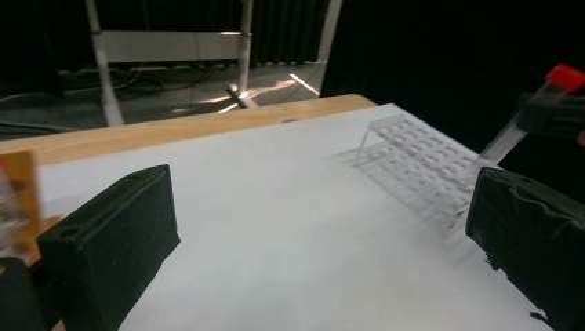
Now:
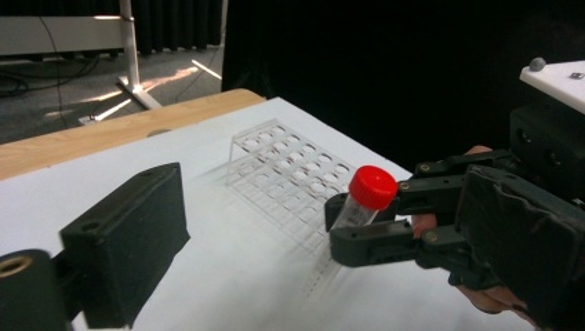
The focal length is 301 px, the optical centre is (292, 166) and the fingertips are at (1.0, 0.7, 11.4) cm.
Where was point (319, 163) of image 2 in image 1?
[446, 154]
